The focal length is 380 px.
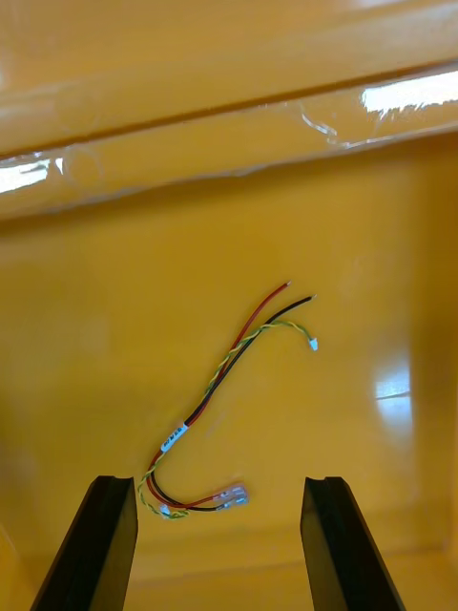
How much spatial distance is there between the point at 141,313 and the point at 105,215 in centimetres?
5.2

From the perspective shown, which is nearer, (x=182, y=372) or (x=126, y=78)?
(x=126, y=78)

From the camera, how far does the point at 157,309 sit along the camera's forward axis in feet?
0.634

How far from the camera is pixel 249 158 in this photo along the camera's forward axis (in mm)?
106

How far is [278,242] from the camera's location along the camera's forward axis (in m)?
0.181

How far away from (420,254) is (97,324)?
16.6 cm

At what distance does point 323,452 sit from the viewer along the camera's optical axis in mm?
229

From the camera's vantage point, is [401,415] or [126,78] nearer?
[126,78]

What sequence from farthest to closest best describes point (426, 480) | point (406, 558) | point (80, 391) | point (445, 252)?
point (406, 558) > point (426, 480) > point (80, 391) > point (445, 252)

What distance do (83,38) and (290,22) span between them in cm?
8.3

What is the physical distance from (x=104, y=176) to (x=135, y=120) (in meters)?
0.018

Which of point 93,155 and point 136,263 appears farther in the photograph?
point 136,263

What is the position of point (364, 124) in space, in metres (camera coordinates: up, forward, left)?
(0.050, 0.103, -0.040)

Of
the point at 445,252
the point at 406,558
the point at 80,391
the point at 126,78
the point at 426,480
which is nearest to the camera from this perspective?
the point at 126,78

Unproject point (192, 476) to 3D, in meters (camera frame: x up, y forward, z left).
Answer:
(-0.108, 0.235, 0.018)

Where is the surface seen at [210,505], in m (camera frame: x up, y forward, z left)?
(-0.131, 0.244, 0.007)

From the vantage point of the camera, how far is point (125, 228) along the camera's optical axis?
0.178 metres

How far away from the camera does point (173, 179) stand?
10.8cm

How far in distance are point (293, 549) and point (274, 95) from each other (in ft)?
0.921

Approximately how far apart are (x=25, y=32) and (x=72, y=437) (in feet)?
0.664

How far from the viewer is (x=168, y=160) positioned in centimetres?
10.6

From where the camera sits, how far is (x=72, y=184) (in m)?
0.108

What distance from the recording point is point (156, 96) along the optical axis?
100mm
